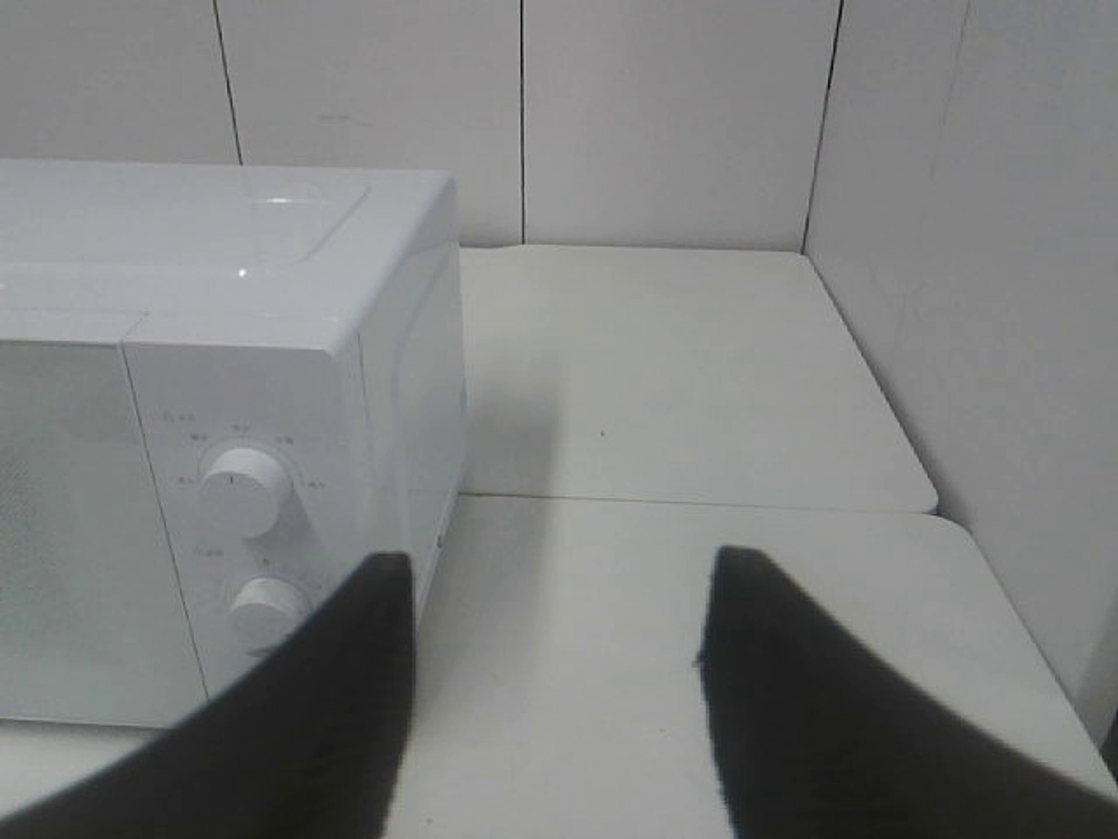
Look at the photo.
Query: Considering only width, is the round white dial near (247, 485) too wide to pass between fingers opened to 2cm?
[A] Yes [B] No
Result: [A]
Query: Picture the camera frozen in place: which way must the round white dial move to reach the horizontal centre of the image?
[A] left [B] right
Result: [B]
